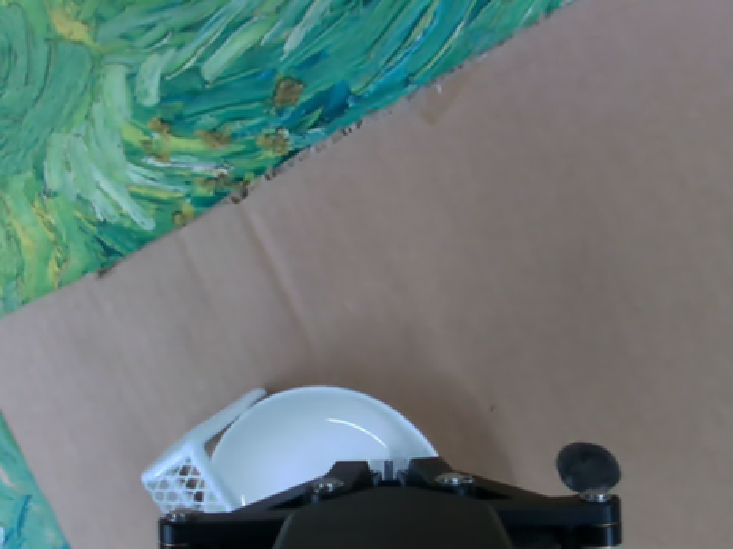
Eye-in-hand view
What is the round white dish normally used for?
Holding or serving food.
Is the basket at (185, 478) more distant from the camera than 30 centimetres? Reply YES or NO.
NO
Depth estimate for the spot at (154, 297), please.
~32 centimetres
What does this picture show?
A black gripper is over a sheet of brown cardboard with a round white dish, a small white basket-like item and a dark round object, and a green and blue painted-looking surface shows beyond the cardboard.
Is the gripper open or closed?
It looks closed.
